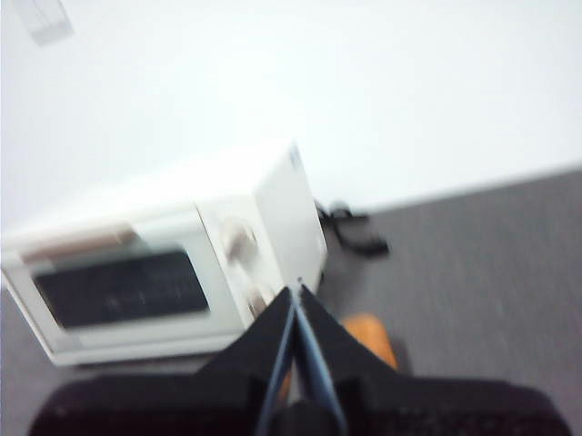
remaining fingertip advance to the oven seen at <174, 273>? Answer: Approx. 289 millimetres
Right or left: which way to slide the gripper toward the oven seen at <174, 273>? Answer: Left
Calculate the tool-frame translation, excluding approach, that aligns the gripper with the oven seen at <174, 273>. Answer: 138 millimetres left, then 153 millimetres down
